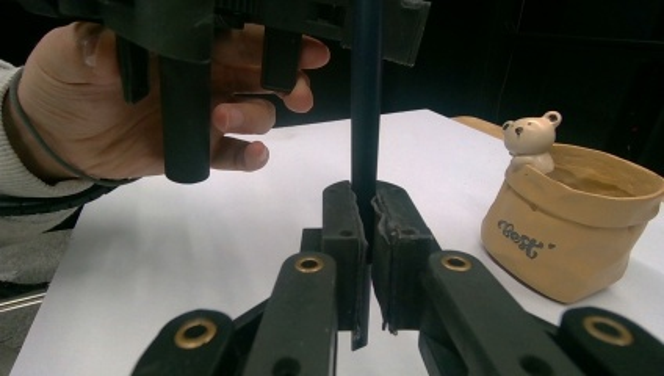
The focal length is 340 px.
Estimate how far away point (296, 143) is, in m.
0.46
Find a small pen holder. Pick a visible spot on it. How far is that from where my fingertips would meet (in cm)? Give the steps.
Where the fingertips would meet: at (358, 207), depth ≈ 11.2 cm
Small pen holder: at (567, 227), depth ≈ 19.0 cm
Ahead = object depth - fingertip depth = 19.0 - 11.2 = 7.8 cm
Right of the fingertips ≈ 12.4 cm
Down from the fingertips ≈ 1.6 cm
Distance = √(ahead² + right² + down²) = √(7.8² + 12.4² + 1.6²) = 14.7 cm
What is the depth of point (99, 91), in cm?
14.6
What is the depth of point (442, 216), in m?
0.30
